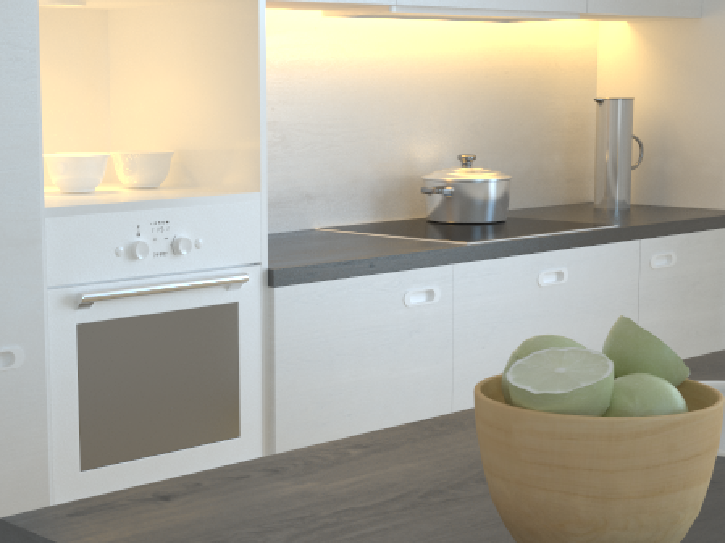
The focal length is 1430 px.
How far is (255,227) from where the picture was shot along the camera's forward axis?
3.13 metres

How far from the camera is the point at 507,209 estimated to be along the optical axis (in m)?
4.23

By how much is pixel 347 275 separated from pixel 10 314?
2.97 ft

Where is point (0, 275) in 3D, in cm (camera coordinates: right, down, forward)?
(-68, 1, 266)

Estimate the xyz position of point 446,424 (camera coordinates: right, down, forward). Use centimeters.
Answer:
(10, 18, 171)

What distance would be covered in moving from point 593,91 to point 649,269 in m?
0.94

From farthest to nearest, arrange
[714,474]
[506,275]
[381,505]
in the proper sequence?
1. [506,275]
2. [714,474]
3. [381,505]

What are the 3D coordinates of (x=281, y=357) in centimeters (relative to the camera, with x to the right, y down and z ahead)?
(-18, 19, 320)

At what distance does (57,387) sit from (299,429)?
666 millimetres

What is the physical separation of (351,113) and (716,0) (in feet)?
4.24

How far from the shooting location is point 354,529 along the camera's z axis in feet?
4.26

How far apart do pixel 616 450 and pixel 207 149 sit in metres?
2.23

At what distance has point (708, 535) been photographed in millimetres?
1296

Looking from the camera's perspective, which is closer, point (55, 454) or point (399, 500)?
point (399, 500)

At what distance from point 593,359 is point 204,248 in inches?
76.0

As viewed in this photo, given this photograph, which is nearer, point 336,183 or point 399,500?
point 399,500

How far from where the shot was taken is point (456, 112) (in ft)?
14.6

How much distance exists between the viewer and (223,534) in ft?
4.19

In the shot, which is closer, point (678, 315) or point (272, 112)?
point (272, 112)

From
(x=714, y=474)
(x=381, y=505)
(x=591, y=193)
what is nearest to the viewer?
(x=381, y=505)

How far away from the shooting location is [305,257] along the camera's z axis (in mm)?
3374

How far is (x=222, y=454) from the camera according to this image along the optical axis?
3.12 metres

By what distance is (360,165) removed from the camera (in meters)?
4.16
